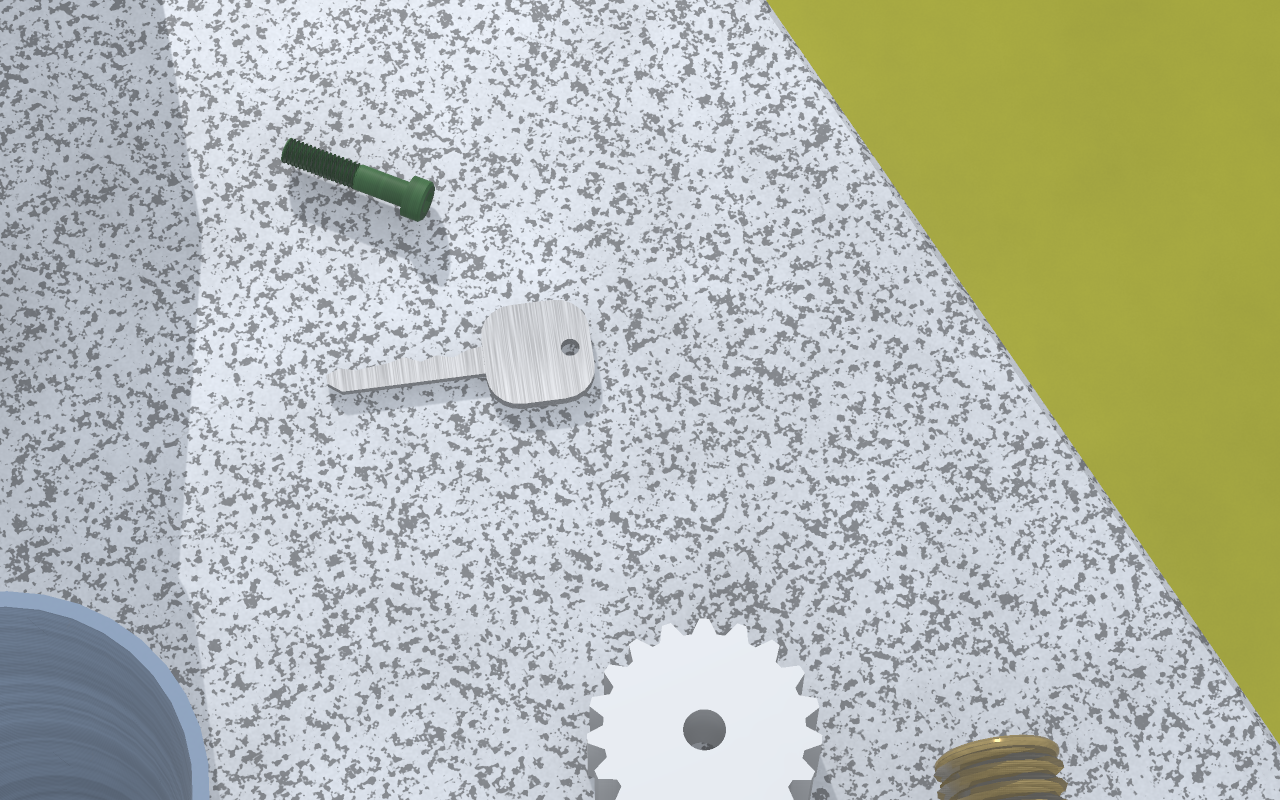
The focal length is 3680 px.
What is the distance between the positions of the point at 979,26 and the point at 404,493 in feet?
2.703

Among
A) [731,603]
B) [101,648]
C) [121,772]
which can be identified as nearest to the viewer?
[101,648]

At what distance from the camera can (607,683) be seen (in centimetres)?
74.3

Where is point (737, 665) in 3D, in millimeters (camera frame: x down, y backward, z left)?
(53, -741, -20)

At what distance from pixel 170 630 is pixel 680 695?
0.110m

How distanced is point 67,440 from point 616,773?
5.64 inches

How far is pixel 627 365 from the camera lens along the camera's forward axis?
2.592 feet

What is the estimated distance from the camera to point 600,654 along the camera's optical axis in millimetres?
764

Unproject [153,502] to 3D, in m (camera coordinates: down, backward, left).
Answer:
(0.022, -0.777, 0.103)

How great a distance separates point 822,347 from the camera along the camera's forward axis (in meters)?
0.792

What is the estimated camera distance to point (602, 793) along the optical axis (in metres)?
0.740

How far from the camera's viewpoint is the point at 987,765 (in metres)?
0.717

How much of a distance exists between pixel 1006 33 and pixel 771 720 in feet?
2.821

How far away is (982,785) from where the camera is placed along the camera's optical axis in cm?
71.8

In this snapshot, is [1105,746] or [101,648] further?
[1105,746]

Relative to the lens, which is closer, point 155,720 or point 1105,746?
point 155,720

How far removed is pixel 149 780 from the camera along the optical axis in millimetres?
714
